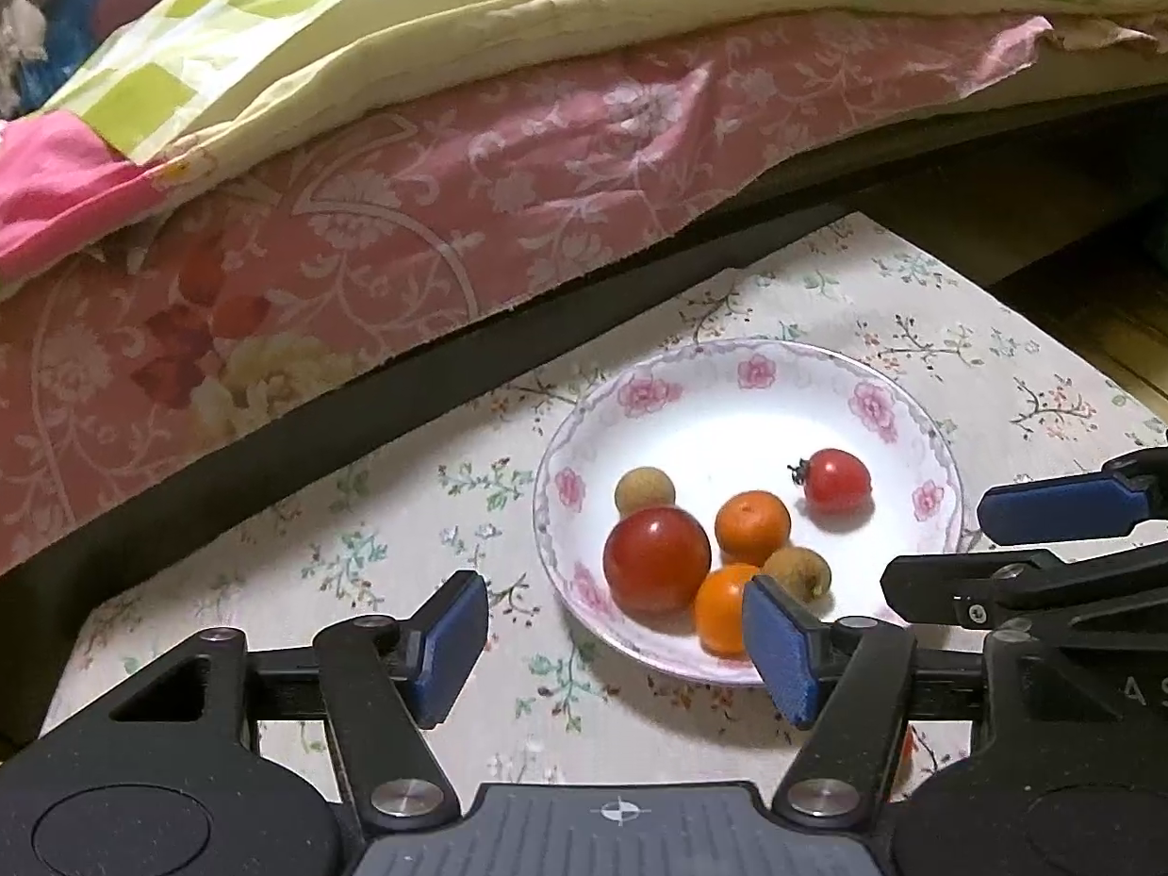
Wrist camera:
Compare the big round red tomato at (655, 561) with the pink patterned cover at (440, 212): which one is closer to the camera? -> the big round red tomato
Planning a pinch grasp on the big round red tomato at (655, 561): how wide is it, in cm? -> approx. 4.1 cm
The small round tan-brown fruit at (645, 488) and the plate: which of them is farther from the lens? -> the plate
